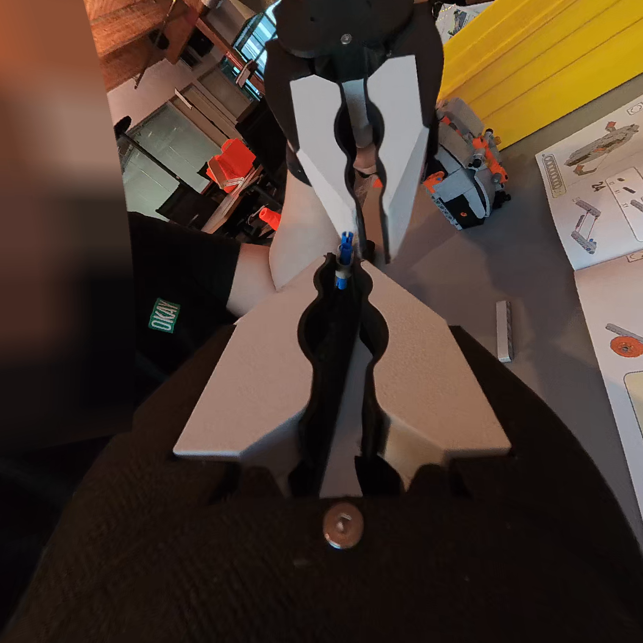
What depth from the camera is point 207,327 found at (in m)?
0.420

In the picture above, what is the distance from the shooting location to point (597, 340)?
198mm

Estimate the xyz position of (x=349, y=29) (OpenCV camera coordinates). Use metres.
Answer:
(0.014, -0.148, 0.157)

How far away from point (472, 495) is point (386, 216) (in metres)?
0.117

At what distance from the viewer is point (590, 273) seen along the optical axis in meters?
0.220

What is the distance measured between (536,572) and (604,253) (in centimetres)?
25.7

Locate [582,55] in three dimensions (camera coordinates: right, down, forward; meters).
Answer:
(0.251, -0.257, 0.282)

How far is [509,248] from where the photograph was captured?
0.298 m

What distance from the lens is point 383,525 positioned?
2.08 inches

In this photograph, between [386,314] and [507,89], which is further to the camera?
[507,89]

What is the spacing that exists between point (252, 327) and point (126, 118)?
5.614 m

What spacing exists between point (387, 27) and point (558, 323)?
8.40 inches

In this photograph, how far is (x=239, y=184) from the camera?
118.58 inches

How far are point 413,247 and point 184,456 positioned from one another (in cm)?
39.7

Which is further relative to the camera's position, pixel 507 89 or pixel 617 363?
pixel 507 89

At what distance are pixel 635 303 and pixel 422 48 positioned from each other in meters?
0.191

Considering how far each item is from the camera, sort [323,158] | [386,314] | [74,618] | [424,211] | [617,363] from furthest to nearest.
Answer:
[424,211] > [617,363] > [323,158] > [386,314] > [74,618]

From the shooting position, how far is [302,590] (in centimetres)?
4.8

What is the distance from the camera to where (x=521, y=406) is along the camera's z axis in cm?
7.1

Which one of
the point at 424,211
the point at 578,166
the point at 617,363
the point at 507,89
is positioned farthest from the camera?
the point at 424,211

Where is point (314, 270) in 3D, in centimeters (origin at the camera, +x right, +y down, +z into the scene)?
(-0.2, -1.9, 12.1)

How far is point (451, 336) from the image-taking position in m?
0.089

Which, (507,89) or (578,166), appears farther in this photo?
(507,89)
